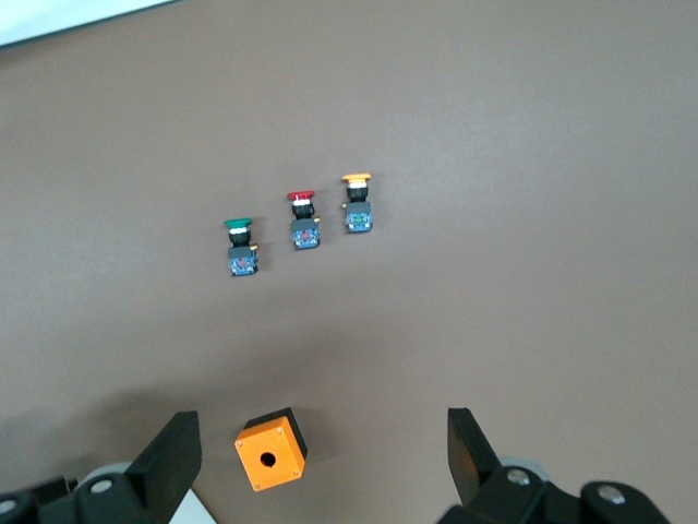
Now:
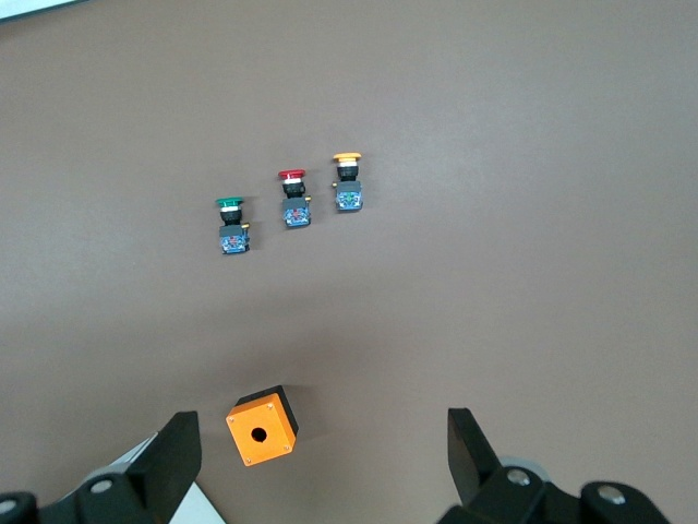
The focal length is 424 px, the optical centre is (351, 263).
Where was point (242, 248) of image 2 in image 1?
[251, 270]
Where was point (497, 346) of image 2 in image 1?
[511, 368]
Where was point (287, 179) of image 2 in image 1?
[296, 200]
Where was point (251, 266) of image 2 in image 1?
[259, 288]
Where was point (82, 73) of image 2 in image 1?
[91, 95]
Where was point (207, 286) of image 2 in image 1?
[216, 308]
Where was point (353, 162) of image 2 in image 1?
[363, 183]
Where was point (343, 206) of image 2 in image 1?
[352, 228]
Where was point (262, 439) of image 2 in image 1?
[271, 464]
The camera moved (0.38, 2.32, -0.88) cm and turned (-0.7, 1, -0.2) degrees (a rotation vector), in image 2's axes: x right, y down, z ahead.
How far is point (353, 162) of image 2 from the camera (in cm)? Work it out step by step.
In image 1: (363, 183)
Lens distortion: small
Without the rotation = (363, 183) rotated by (0.7, -1, 0.2) degrees = (356, 178)
Parallax in y = 178 - 162 = 16 px
Pixels from centre = 178 - 263 = -85 px
Depth = (focal length * move down - pixels from centre * move ahead) / parallax = (424 * 2.32 - (-85) * (-0.88)) / 16 = (983.68 - 74.8) / 16 = 908.88 / 16 = 56.8 cm
